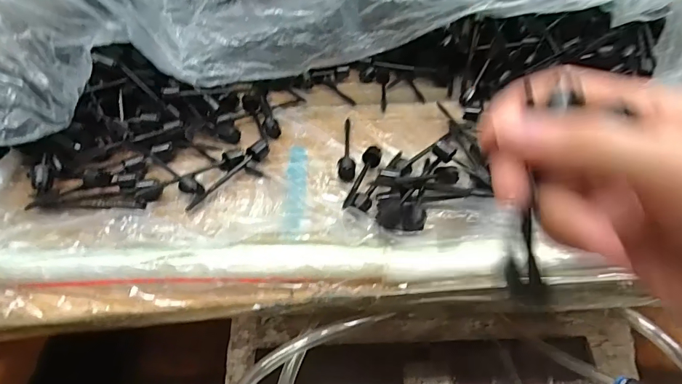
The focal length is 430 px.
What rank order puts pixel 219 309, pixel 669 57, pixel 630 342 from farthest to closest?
pixel 630 342 > pixel 669 57 > pixel 219 309

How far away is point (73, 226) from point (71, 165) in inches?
4.12

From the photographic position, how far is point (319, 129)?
0.40m

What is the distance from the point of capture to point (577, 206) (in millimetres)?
156

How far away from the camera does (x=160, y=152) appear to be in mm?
358

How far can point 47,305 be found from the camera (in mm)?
260

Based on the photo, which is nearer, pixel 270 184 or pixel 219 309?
pixel 219 309

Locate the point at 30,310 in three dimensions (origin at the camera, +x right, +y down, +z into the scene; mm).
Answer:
(-187, 71, 260)

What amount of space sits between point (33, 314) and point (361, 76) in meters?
0.36

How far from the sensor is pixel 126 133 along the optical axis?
366 millimetres

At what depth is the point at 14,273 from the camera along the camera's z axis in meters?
0.27

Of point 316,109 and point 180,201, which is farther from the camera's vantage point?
point 316,109

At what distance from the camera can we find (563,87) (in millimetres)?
170

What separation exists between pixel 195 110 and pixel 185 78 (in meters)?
0.05

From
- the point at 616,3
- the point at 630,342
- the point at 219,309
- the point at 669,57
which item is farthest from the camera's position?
the point at 616,3

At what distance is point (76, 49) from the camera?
336 millimetres

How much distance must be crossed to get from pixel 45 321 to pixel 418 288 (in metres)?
0.22

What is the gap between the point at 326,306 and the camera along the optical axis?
262mm

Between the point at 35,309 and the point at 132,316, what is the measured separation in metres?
0.06

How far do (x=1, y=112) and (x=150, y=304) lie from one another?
13.9 cm

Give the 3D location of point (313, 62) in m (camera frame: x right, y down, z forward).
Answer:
(-0.024, -0.116, 0.386)

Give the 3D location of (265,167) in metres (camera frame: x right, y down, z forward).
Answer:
(-0.062, -0.020, 0.353)

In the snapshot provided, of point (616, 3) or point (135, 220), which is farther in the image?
point (616, 3)
